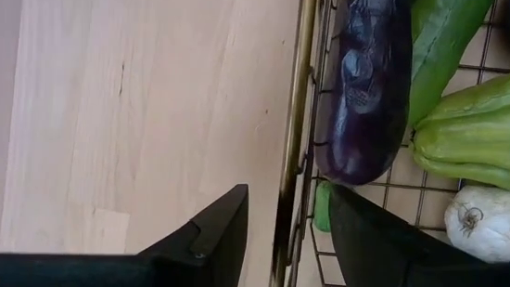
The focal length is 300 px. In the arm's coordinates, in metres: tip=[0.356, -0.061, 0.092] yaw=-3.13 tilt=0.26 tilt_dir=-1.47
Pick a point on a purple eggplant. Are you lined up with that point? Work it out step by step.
Purple eggplant: at (363, 81)
Where the gripper would land: (277, 163)
Error right in the image: about 0.038 m
Error up in the image: about 0.048 m
Image right, in the arm's axes = (cos(yaw), sin(yaw)) = (cos(-3.13), sin(-3.13)) = (-1.000, -0.012)
Image up, in the arm's axes = (-sin(yaw), cos(yaw)) = (0.012, -1.000)
Move = error right * image right + error up * image up = 0.038 * (-1.000, -0.012) + 0.048 * (0.012, -1.000) = (-0.037, -0.048) m
Target = tip + move = (0.356, -0.061) + (-0.037, -0.048) = (0.319, -0.109) m
Length of the move = sqrt((-0.037)^2 + (-0.048)^2) = 0.061 m
Lined up (within 0.02 m)? 0.061 >= 0.02, so no
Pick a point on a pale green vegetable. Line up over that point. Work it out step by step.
Pale green vegetable: at (493, 141)
Where the gripper would land: (277, 163)
Error right in the image: about 0.113 m
Error up in the image: about 0.019 m
Image right, in the arm's axes = (cos(yaw), sin(yaw)) = (cos(-3.13), sin(-3.13)) = (-1.000, -0.012)
Image up, in the arm's axes = (-sin(yaw), cos(yaw)) = (0.012, -1.000)
Move = error right * image right + error up * image up = 0.113 * (-1.000, -0.012) + 0.019 * (0.012, -1.000) = (-0.113, -0.020) m
Target = tip + move = (0.356, -0.061) + (-0.113, -0.020) = (0.243, -0.081) m
Length of the move = sqrt((-0.113)^2 + (-0.020)^2) = 0.115 m
Lined up to begin with (within 0.02 m)? 0.115 >= 0.02, so no
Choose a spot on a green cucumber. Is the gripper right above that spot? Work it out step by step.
Green cucumber: at (447, 30)
Where the gripper would land: (277, 163)
Error right in the image: about 0.086 m
Error up in the image: about 0.076 m
Image right, in the arm's axes = (cos(yaw), sin(yaw)) = (cos(-3.13), sin(-3.13)) = (-1.000, -0.012)
Image up, in the arm's axes = (-sin(yaw), cos(yaw)) = (0.012, -1.000)
Move = error right * image right + error up * image up = 0.086 * (-1.000, -0.012) + 0.076 * (0.012, -1.000) = (-0.085, -0.077) m
Target = tip + move = (0.356, -0.061) + (-0.085, -0.077) = (0.271, -0.138) m
Length of the move = sqrt((-0.085)^2 + (-0.077)^2) = 0.115 m
Lined up (within 0.02 m)? 0.115 >= 0.02, so no
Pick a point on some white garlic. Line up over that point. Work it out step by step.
White garlic: at (490, 222)
Where the gripper would land: (277, 163)
Error right in the image: about 0.123 m
Error up in the image: about -0.029 m
Image right, in the arm's axes = (cos(yaw), sin(yaw)) = (cos(-3.13), sin(-3.13)) = (-1.000, -0.012)
Image up, in the arm's axes = (-sin(yaw), cos(yaw)) = (0.012, -1.000)
Move = error right * image right + error up * image up = 0.123 * (-1.000, -0.012) + (-0.029) * (0.012, -1.000) = (-0.123, 0.028) m
Target = tip + move = (0.356, -0.061) + (-0.123, 0.028) = (0.233, -0.033) m
Length of the move = sqrt((-0.123)^2 + 0.028^2) = 0.126 m
Lined up to begin with (within 0.02 m)? 0.126 >= 0.02, so no
